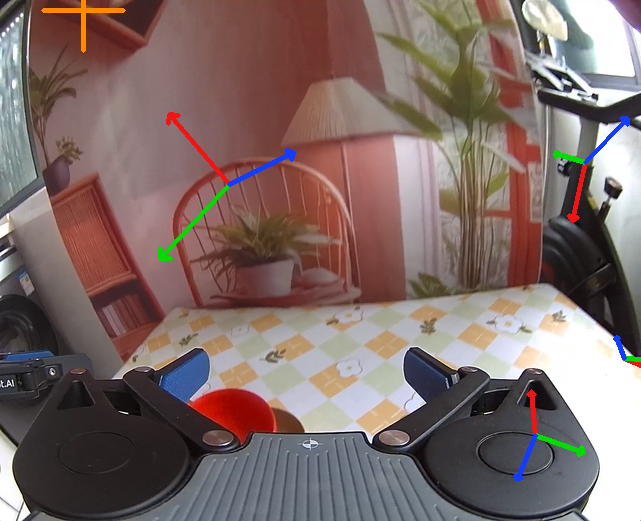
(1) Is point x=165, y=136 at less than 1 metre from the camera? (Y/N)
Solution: Y
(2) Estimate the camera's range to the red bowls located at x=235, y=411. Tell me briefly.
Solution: The estimated depth of the red bowls located at x=235, y=411 from the camera is 0.345 metres.
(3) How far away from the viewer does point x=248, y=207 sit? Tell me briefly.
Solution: Point x=248, y=207 lies at roughly 0.637 metres from the camera.
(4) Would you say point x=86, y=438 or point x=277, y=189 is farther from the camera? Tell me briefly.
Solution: Of point x=86, y=438 and point x=277, y=189, the one sitting further away is point x=277, y=189.
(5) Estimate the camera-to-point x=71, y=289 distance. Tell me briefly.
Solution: Measured from the camera, point x=71, y=289 is 1.081 metres away.
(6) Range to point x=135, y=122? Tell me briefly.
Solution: The depth of point x=135, y=122 is 0.519 metres.
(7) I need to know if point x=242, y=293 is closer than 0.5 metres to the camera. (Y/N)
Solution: N
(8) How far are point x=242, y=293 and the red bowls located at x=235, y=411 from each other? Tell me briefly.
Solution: From point x=242, y=293 to the red bowls located at x=235, y=411 it is 0.444 metres.
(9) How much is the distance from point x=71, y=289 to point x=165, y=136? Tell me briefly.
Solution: Point x=71, y=289 and point x=165, y=136 are 1.024 metres apart.
